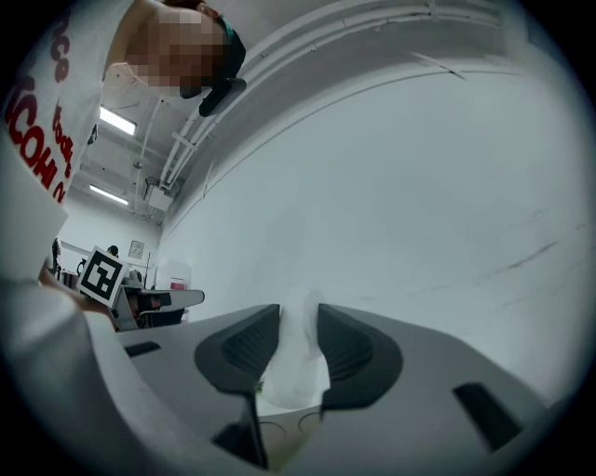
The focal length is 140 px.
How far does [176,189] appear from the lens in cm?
202.7

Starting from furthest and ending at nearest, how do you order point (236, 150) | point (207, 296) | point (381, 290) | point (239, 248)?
1. point (236, 150)
2. point (207, 296)
3. point (239, 248)
4. point (381, 290)

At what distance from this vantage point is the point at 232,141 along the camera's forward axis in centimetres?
130.3

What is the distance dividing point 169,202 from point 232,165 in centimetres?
211.0

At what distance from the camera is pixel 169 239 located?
1.83 m

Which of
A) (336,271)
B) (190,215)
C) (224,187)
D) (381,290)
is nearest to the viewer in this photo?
(381,290)

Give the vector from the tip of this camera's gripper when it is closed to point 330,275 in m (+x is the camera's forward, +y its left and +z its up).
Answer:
(0.286, -0.095, -0.063)

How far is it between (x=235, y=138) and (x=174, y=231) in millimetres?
1606

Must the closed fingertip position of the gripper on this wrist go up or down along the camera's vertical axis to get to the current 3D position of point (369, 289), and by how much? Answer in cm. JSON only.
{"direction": "down", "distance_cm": 8.6}

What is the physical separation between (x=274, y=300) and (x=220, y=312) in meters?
0.39

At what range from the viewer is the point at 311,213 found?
48.3 cm

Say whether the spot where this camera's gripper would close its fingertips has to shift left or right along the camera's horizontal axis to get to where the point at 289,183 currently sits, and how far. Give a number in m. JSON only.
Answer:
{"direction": "left", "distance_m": 0.038}

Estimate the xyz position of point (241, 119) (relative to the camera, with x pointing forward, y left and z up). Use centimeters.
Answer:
(147.7, 76.7, 154.4)

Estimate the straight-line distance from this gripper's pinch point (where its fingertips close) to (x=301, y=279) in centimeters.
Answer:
34.2

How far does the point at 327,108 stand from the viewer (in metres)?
0.61

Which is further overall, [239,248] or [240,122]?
[240,122]

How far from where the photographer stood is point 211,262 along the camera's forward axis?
0.78 metres

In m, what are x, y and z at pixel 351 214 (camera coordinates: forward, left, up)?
(0.405, -0.156, 0.064)

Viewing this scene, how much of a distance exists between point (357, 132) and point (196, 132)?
4.923ft

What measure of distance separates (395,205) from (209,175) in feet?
5.62

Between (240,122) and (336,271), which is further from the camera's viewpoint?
(240,122)

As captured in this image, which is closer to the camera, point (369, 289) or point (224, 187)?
point (369, 289)

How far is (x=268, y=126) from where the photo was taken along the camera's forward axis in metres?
0.93

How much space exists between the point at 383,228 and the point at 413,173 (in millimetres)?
196

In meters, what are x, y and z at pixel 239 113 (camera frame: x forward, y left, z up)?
(1.426, 0.785, 1.604)

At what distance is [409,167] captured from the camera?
1.103 feet

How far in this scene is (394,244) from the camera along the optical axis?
0.32 m
